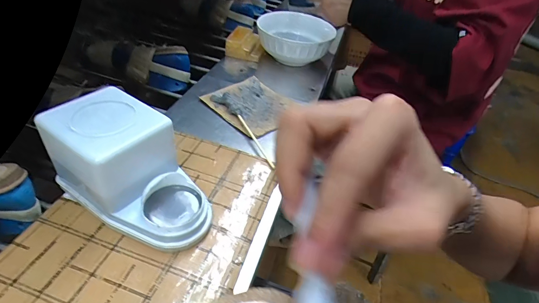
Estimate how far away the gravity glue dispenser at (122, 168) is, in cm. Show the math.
Opposite edges: (96, 89), (174, 251)
Physical span ≈ 19.7 cm
Span in pixels = √((174 − 96)² + (251 − 89)²) = 180 px
Focal length ≈ 320 px
Depth = focal length × physical span ÷ span in pixels = 320 × 19.7 ÷ 180 = 35.0 cm
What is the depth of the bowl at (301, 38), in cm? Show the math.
Opposite edges: (257, 33), (336, 33)
Physical span ≈ 18.1 cm
Span in pixels = 336 − 257 = 79 px
Depth = focal length × physical span ÷ span in pixels = 320 × 18.1 ÷ 79 = 73.3 cm
